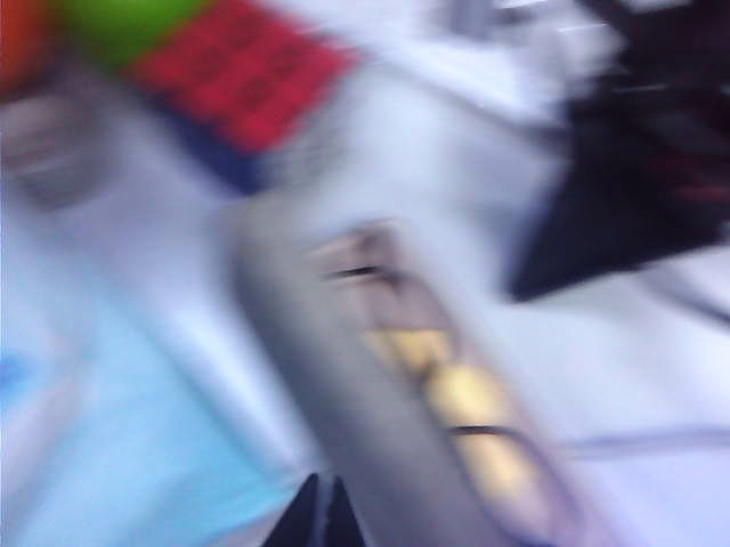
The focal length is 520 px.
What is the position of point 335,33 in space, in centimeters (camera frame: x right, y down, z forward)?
(-2.0, -12.1, 26.1)

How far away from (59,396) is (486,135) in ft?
0.677

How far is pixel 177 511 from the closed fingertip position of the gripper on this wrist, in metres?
0.086

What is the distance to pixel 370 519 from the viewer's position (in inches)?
7.37

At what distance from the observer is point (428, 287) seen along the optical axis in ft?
0.733

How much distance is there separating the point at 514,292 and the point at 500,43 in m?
0.136

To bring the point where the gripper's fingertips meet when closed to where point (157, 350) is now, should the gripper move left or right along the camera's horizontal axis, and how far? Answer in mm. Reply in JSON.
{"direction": "left", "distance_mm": 60}

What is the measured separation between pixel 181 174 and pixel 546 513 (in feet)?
0.668

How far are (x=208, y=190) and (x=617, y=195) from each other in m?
0.164

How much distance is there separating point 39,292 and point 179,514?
8.2cm

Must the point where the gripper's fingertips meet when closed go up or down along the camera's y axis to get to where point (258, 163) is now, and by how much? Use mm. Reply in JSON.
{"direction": "up", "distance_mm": 78}

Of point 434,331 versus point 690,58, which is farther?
point 434,331

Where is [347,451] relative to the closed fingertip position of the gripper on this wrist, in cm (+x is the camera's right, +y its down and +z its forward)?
(-0.1, 2.7, 9.6)

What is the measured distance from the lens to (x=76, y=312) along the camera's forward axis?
165 millimetres

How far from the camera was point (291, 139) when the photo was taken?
0.176 meters

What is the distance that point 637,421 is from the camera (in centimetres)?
21.5

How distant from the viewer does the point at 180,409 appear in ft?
0.531

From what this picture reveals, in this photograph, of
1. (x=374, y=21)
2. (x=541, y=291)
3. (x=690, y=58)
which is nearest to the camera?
(x=690, y=58)

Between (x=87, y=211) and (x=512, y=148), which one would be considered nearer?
(x=87, y=211)

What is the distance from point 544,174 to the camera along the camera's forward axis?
250 mm

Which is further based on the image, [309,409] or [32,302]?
[309,409]

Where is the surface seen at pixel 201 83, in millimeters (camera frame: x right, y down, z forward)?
(-59, -65, 178)

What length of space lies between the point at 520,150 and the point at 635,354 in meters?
0.107

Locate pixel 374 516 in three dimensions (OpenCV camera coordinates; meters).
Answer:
(0.000, 0.087, 0.186)

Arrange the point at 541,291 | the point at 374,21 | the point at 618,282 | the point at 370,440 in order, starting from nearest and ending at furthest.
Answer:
the point at 370,440 → the point at 541,291 → the point at 618,282 → the point at 374,21

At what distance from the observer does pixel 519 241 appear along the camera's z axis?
23.6 centimetres

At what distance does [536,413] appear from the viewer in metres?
0.211
